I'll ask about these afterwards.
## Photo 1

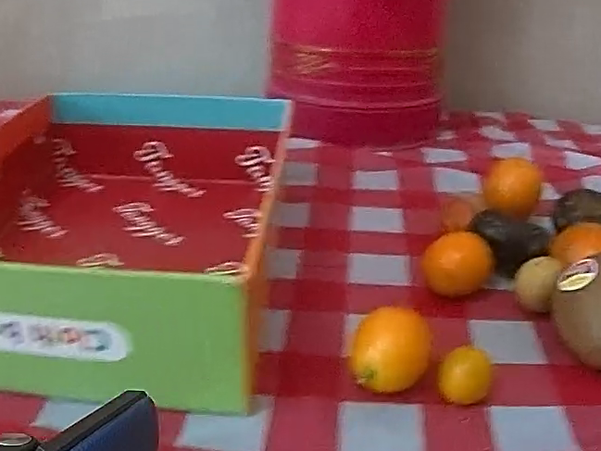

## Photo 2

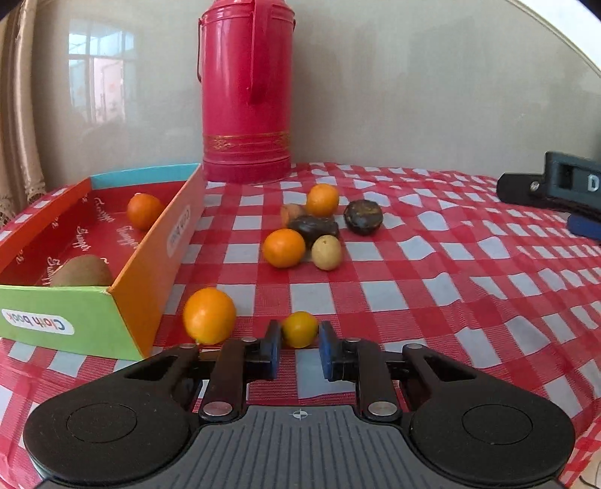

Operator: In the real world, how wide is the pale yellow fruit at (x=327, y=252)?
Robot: 2.6cm
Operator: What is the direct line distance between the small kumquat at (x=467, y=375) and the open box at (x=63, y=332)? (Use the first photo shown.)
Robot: 14.8cm
